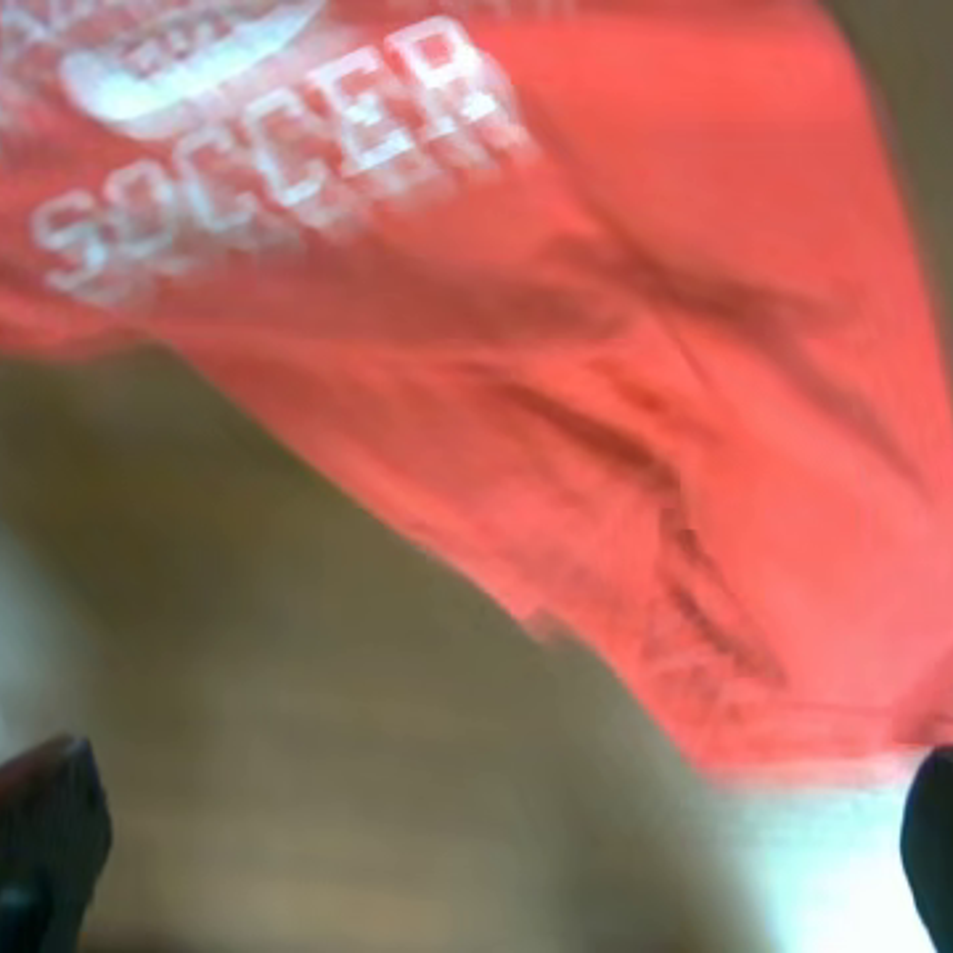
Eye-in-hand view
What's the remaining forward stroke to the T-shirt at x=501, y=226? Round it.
Ignoring sideways offset, the T-shirt at x=501, y=226 is ahead of the fingertips along the approach axis by 36 centimeters.
